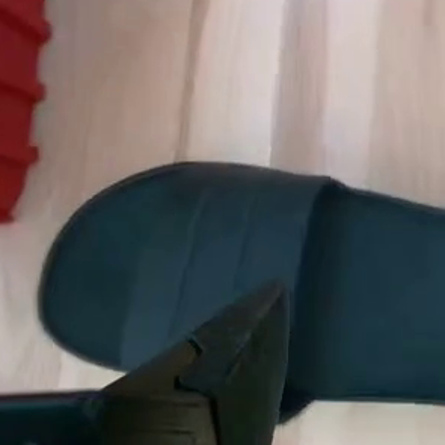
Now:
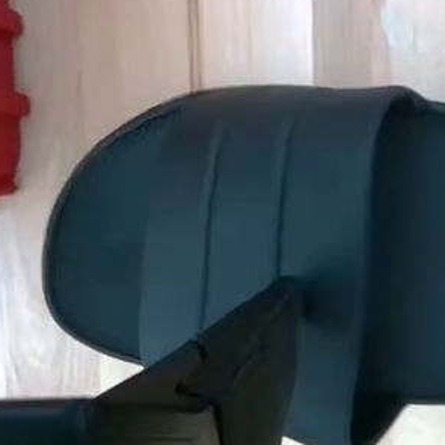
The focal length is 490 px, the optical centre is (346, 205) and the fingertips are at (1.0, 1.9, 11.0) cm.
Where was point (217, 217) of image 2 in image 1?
[198, 254]
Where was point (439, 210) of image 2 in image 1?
[349, 261]
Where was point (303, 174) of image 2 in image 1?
[260, 225]
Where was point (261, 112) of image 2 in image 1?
[238, 182]
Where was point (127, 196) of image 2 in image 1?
[118, 232]
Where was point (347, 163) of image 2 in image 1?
[290, 221]
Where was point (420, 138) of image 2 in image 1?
[342, 211]
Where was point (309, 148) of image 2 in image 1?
[266, 210]
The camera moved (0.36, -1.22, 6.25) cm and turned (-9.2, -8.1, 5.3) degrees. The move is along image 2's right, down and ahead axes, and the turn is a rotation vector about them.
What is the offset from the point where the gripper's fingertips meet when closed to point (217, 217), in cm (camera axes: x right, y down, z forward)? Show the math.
Same point in image 1: (198, 254)
Lens distortion: small
Without the rotation = (198, 254) rotated by (9.2, 8.1, -5.3) degrees = (273, 185)
Shift in x = 273 - 217 = 56 px
Pixels from centre = 273 - 346 = -73 px
Depth = (focal length * move right - pixels from centre * move ahead) / shift = (490 * 0.36 - (-73) * 6.25) / 56 = (176.4 - (-456.25)) / 56 = 632.65 / 56 = 11.3 cm
Right of the camera = (x - centre x) * depth / focal length = (217 - 346) * 11.3 / 490 = -3.0 cm
Down from the camera = (y - centre y) * depth / focal length = (217 - 205) * 11.3 / 490 = 0.3 cm
Offset = (right, down, depth) - fingertips = (-3.0, 0.3, 11.3) - (1.0, 1.9, 11.0) = (-4.0, -1.6, 0.3) cm
Between the fingers? maybe
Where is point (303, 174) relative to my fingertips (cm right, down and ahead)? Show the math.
Same point in image 1: (260, 225)
Lens distortion: small
Without the rotation = (260, 225) rotated by (9.2, 8.1, -5.3) degrees = (328, 151)
Shift in x = 328 - 303 = 25 px
Pixels from centre = 328 - 346 = -18 px
Depth = (focal length * move right - pixels from centre * move ahead) / shift = (490 * 0.36 - (-18) * 6.25) / 25 = (176.4 - (-112.5)) / 25 = 288.9 / 25 = 11.6 cm
Right of the camera = (x - centre x) * depth / focal length = (303 - 346) * 11.6 / 490 = -1.0 cm
Down from the camera = (y - centre y) * depth / focal length = (174 - 205) * 11.6 / 490 = -0.7 cm
Offset = (right, down, depth) - fingertips = (-1.0, -0.7, 11.6) - (1.0, 1.9, 11.0) = (-2.0, -2.6, 0.6) cm
Between the fingers? no
